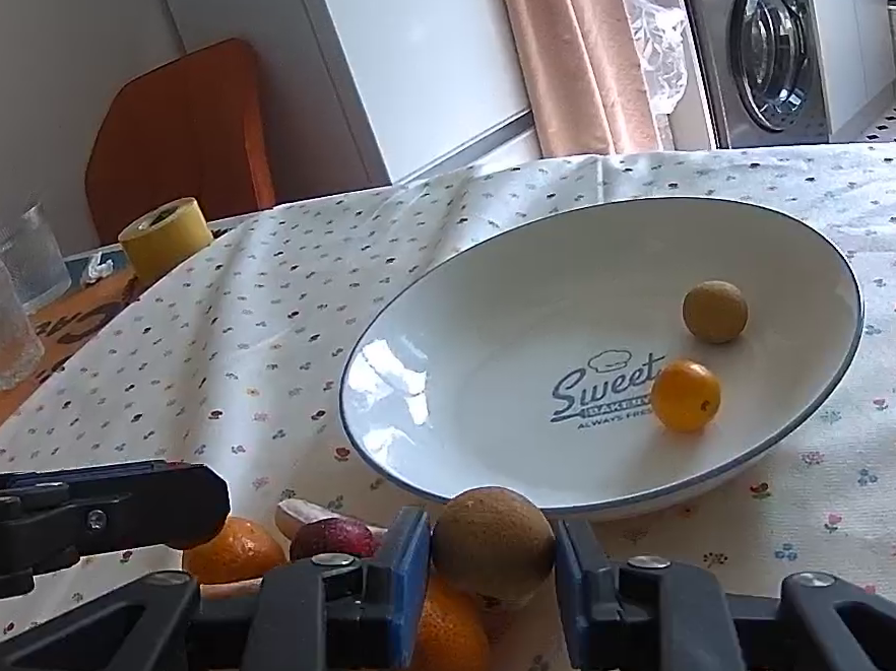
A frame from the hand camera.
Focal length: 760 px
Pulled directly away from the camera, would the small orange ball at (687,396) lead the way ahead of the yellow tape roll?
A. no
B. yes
A

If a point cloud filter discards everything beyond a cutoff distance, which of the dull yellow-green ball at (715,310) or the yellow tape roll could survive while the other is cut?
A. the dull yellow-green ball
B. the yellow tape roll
A

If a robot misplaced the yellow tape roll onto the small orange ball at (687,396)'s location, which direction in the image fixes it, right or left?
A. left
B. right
A

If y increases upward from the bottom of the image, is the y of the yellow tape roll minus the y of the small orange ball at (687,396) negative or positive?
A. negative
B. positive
B

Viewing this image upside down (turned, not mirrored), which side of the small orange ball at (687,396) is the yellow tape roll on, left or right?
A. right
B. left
A

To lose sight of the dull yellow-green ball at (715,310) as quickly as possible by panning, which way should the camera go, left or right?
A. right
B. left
B

